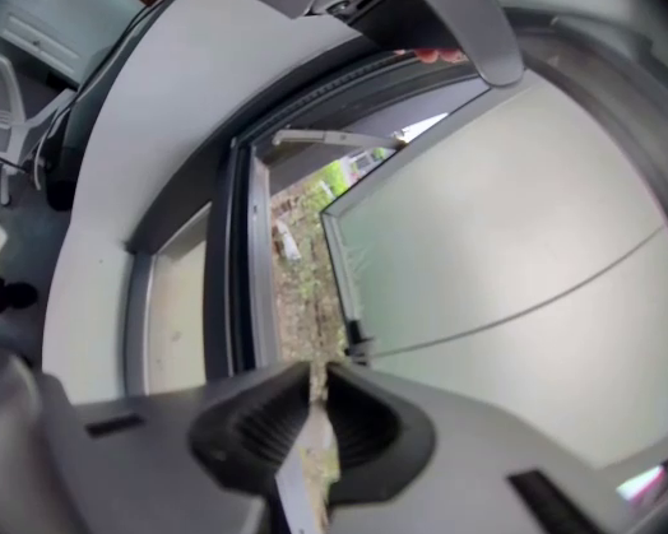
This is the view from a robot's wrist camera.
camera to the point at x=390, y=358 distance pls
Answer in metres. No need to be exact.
Around 0.41 m.
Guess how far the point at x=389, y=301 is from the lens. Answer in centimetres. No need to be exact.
It's roughly 43 cm from the lens.
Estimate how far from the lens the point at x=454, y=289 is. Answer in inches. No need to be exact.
It's roughly 14 in from the lens.
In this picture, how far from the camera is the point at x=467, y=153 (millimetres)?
The camera is 352 mm from the point at x=467, y=153.
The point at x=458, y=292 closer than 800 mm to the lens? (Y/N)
Y
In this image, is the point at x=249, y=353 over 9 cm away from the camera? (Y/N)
Y
